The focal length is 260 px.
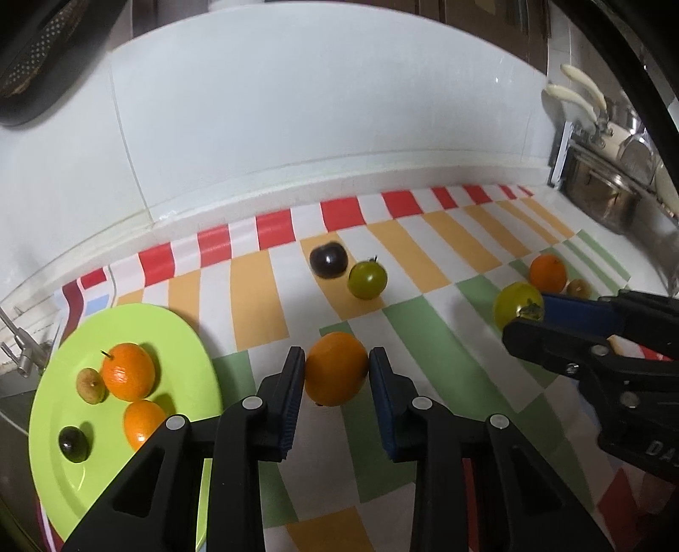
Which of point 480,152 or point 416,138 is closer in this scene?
point 416,138

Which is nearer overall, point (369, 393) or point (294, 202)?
point (369, 393)

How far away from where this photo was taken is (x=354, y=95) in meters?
0.22

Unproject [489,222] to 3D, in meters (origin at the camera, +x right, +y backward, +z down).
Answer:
(0.191, -0.277, -0.082)

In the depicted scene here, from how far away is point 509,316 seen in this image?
10.2 centimetres

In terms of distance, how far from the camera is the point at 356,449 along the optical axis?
0.393 ft

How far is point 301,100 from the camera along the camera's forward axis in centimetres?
20.7

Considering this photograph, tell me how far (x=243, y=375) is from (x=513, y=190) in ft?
1.52

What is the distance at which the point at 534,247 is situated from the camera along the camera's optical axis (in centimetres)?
24.3

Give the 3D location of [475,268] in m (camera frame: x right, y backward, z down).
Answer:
(0.130, -0.218, -0.019)

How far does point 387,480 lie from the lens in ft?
0.35

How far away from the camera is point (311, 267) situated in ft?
0.69

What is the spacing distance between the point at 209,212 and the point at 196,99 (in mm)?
119

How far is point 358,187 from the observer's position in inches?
11.07

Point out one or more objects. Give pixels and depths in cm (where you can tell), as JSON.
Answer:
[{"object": "smaller green tomato", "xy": [368, 278], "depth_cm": 18.5}, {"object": "dark purple plum-like fruit", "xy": [327, 260], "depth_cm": 20.1}, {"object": "lime-green round plate", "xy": [64, 463]}, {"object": "round orange mandarin", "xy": [336, 368], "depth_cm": 11.3}]

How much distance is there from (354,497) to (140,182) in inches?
12.24

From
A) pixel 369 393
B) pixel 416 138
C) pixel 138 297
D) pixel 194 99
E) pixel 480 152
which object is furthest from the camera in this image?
pixel 480 152

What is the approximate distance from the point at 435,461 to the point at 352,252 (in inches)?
7.91
